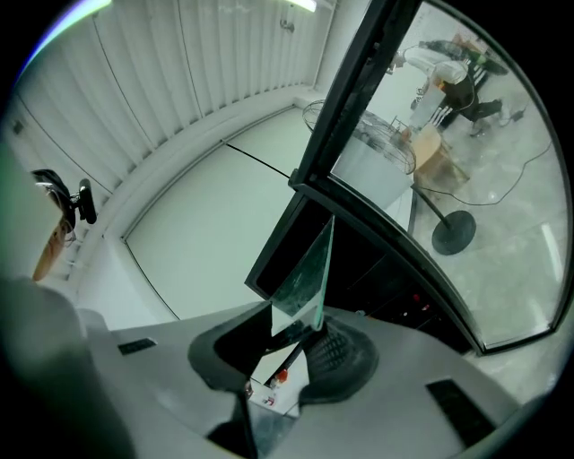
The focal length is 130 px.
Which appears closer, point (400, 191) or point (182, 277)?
point (400, 191)

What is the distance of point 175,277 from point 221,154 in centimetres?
141.8

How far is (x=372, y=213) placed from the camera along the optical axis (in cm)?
16.7

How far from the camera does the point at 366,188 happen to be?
16.0 cm

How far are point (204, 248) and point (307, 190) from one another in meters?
1.14

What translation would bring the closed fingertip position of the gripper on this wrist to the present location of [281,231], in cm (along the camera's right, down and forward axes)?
(-0.7, -5.0, 18.3)

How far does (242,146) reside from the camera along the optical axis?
150.1 centimetres

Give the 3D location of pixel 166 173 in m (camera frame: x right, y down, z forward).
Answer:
(-1.339, -0.628, 1.136)

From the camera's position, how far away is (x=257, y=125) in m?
1.71

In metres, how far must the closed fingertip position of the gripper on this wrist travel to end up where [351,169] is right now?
0.17

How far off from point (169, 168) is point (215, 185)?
0.62 meters

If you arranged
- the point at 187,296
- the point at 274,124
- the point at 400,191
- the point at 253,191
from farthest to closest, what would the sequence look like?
1. the point at 274,124
2. the point at 253,191
3. the point at 187,296
4. the point at 400,191

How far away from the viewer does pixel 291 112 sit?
1.93 metres

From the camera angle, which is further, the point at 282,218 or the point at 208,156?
the point at 208,156

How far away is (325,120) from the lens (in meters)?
0.12

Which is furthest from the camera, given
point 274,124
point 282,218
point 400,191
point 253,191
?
point 274,124

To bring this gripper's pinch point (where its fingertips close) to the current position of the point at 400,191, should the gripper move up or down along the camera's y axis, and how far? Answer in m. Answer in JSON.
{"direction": "up", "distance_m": 0.102}

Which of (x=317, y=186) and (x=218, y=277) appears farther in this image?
(x=218, y=277)

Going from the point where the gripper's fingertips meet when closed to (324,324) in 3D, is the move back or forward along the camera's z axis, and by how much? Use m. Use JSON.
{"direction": "back", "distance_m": 0.033}

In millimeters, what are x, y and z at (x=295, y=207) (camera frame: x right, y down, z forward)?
(15, -44, 261)

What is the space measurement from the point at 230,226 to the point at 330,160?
111.3 cm

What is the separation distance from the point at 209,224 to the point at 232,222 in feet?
0.71

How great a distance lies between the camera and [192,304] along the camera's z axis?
0.88 metres

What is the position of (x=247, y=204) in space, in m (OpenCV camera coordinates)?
(-0.374, -0.234, 1.210)

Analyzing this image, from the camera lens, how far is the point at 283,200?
1.27 m

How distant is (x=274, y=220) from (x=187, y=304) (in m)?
1.02

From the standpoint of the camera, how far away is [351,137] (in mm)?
133
